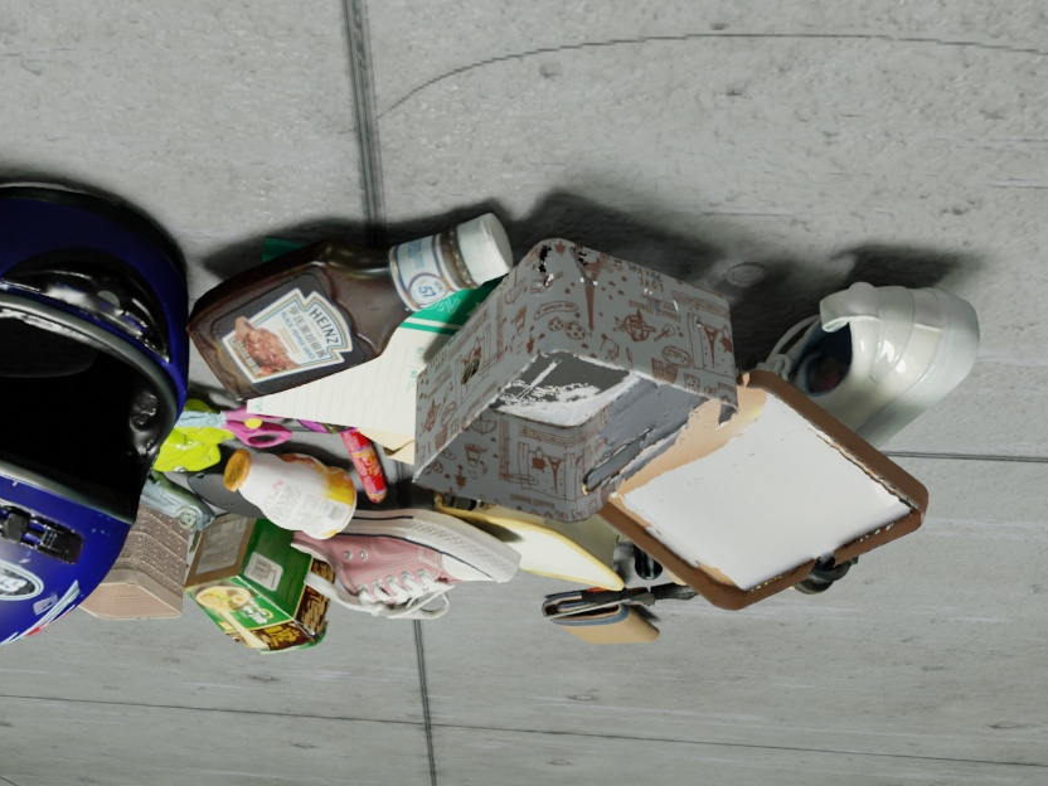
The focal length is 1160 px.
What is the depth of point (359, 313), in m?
0.666
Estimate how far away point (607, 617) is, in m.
1.220
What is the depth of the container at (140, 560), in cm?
103.2
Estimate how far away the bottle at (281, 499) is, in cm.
95.0
